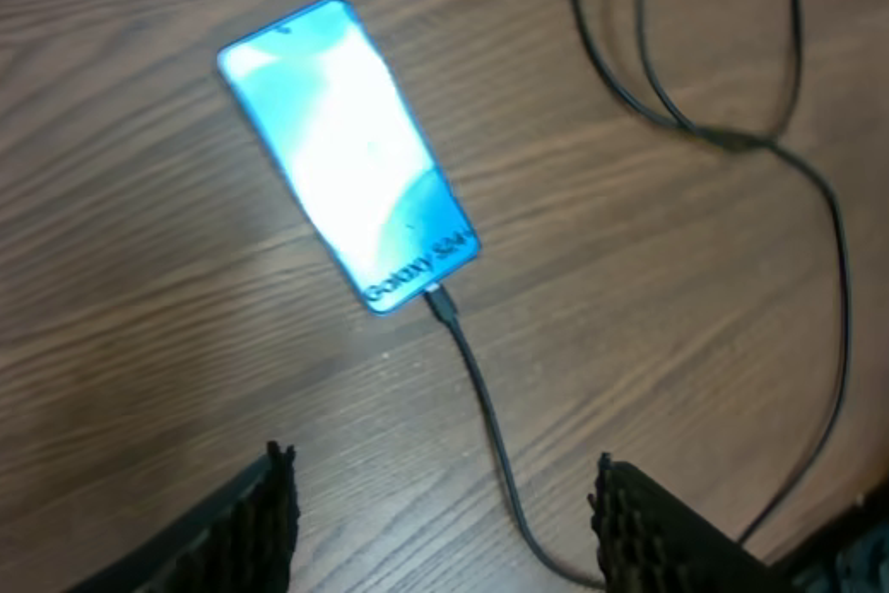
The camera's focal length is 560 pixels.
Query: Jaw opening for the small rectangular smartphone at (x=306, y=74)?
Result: Around 7 cm
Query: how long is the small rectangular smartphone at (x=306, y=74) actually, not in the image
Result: Around 16 cm
